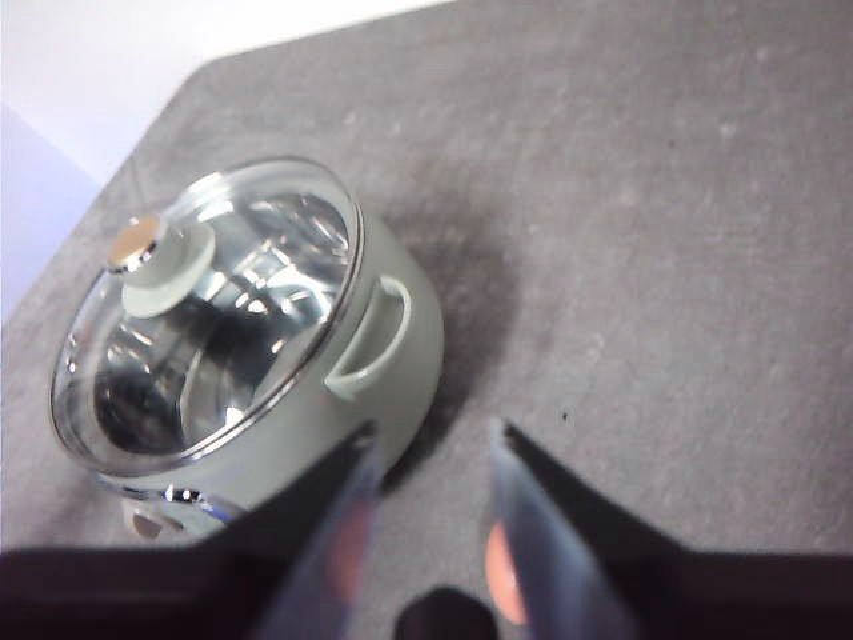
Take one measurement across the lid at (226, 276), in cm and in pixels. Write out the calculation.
Real size ≈ 23.0 cm
Endpoints: (105, 471), (300, 159)
Size in the image = √((300 - 105)² + (471 - 159)²) = 368 px
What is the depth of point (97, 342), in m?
0.43
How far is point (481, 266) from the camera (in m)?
0.49
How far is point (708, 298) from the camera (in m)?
0.39
